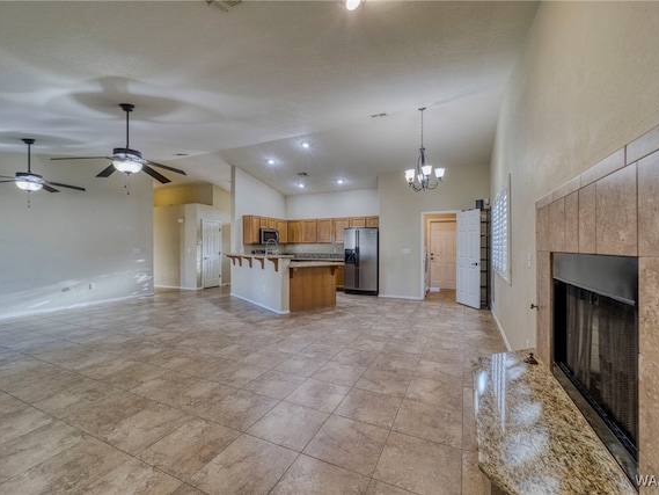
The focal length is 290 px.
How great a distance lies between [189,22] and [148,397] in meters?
2.95

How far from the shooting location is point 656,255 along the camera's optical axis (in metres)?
0.85

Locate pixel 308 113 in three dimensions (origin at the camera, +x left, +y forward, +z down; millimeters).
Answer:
(273, 3794, -1758)

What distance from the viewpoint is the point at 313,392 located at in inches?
99.6

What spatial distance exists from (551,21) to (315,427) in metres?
3.19

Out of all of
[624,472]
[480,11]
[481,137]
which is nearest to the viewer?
[624,472]

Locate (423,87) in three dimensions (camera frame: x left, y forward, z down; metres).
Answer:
(-1.07, 3.29, -1.81)

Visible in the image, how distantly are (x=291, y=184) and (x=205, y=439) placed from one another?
7.05 meters

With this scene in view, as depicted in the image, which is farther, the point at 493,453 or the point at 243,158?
the point at 243,158

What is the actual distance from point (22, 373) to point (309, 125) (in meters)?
4.39

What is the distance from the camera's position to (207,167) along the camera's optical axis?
24.6 ft

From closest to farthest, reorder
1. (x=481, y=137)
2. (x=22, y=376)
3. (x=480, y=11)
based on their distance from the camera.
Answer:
(x=480, y=11)
(x=22, y=376)
(x=481, y=137)

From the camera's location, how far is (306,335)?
412 cm

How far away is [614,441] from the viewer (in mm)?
1082

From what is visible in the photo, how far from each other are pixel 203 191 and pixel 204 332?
6089 millimetres

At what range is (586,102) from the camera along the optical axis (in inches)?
55.7

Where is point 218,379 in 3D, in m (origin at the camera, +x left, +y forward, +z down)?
(1.07, 2.78, 1.27)

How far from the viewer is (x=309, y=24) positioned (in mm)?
2165

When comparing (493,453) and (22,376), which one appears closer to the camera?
(493,453)

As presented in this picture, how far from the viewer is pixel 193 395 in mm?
2480

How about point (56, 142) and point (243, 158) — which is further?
point (243, 158)

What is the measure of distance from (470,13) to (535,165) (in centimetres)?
126

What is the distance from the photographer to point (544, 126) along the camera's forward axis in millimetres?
2085
